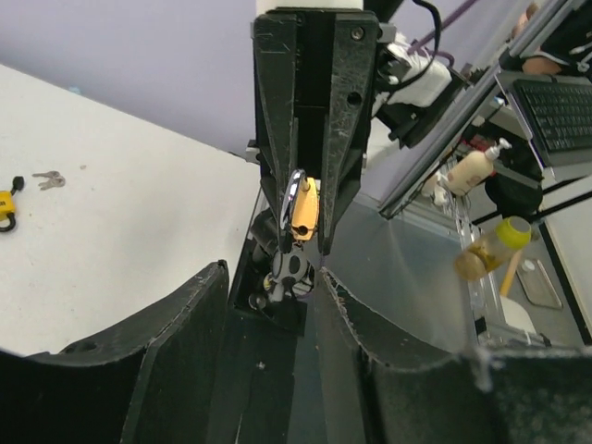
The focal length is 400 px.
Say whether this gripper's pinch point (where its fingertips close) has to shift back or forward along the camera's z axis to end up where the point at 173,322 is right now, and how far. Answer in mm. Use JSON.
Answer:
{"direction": "back", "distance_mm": 61}

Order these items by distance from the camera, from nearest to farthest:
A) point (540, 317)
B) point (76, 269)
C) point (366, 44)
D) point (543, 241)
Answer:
point (366, 44) < point (76, 269) < point (540, 317) < point (543, 241)

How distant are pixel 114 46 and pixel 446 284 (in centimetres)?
85.1

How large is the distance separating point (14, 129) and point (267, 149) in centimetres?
69.3

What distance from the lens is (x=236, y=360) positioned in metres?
0.60

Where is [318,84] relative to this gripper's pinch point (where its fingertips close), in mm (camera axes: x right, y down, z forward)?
(23, -97, 82)

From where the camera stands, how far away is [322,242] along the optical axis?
7.84 inches

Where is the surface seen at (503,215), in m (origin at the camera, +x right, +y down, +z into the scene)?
(0.840, -0.024, 1.641)

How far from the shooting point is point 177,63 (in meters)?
0.79

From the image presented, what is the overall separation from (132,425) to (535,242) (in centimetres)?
310.4

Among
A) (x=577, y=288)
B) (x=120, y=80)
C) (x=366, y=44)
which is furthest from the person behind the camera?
(x=577, y=288)

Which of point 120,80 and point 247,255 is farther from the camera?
point 120,80

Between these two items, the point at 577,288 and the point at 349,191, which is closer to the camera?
the point at 349,191

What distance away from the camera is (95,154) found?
73.5 cm

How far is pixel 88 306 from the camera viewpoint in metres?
0.56

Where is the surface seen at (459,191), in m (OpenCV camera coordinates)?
(0.467, -0.088, 1.162)

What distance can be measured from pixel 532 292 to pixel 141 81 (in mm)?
2401

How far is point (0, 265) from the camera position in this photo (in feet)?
1.80

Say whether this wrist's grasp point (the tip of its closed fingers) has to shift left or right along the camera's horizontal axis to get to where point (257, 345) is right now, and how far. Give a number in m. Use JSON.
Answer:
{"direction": "left", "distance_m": 0.050}

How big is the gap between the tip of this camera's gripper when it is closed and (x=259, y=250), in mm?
524

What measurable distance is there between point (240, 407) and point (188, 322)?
0.53 metres

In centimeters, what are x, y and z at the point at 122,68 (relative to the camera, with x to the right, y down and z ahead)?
(-35.9, -31.6, 81.5)

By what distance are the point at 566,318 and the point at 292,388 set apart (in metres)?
2.35

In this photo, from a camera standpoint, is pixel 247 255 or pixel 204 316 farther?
pixel 247 255

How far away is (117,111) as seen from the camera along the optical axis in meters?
0.82

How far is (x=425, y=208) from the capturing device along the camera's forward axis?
102.4 cm

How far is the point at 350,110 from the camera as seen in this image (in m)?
0.21
